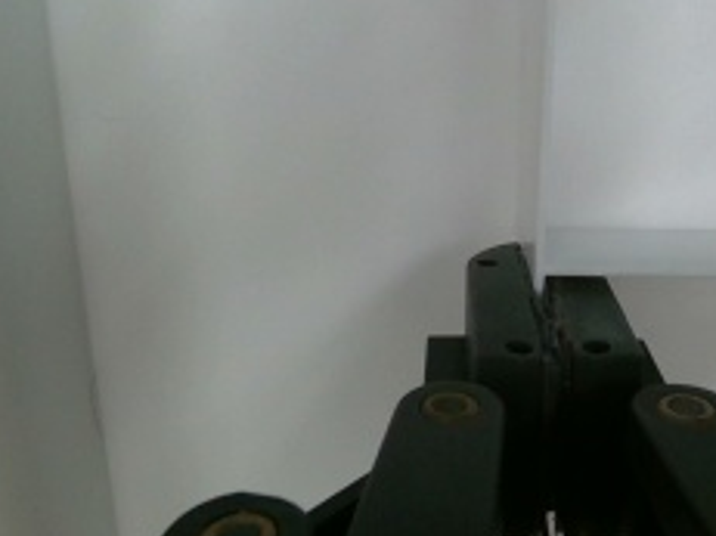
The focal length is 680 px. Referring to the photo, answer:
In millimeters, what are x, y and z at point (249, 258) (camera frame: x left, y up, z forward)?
(25, 2, 167)

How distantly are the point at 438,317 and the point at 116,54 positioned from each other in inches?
3.61

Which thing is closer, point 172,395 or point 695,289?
point 695,289

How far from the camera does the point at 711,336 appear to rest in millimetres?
153

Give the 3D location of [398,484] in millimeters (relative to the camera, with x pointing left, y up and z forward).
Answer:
(-4, -20, 61)

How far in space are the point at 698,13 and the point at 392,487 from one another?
0.12m

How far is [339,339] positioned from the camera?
16.7 centimetres

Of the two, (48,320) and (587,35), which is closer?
(587,35)

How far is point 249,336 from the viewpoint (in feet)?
0.56

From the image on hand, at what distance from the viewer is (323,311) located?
0.544ft

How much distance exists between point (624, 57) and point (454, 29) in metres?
0.04

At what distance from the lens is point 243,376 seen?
0.17 metres

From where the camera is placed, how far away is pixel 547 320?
0.300ft

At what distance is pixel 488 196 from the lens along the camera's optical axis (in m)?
0.15

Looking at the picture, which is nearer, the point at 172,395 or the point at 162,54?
the point at 162,54

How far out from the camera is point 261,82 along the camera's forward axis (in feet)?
0.49

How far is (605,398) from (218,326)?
0.375 feet

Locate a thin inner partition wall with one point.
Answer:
(543, 131)
